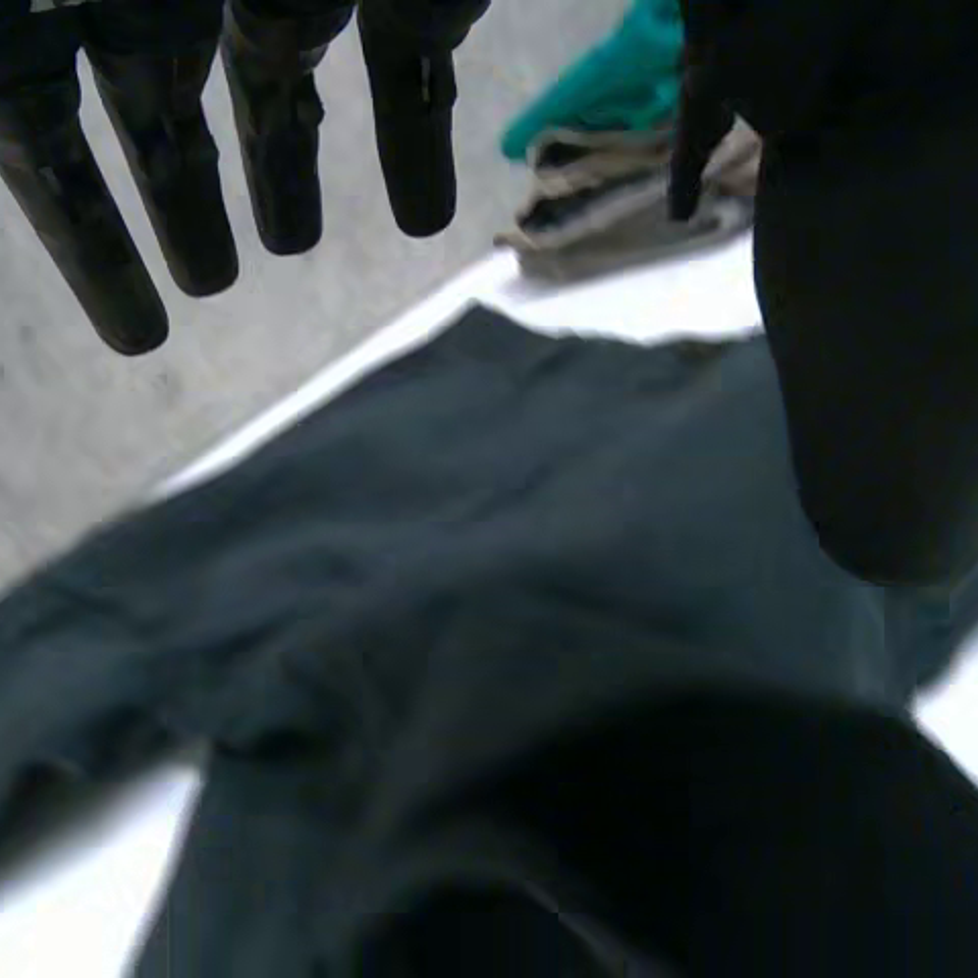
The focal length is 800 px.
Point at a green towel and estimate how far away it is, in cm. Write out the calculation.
Pixel: (620, 86)
Opposite edges: (574, 61), (641, 130)
Size in pixels = √((641 - 574)² + (130 - 61)²) = 96 px
Physical size ≈ 6.7 cm
Depth = focal length × physical size / size in pixels = 800 × 6.7 / 96 = 55.8 cm
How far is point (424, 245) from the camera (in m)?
0.904
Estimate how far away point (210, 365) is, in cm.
75.1
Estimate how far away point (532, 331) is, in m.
0.497
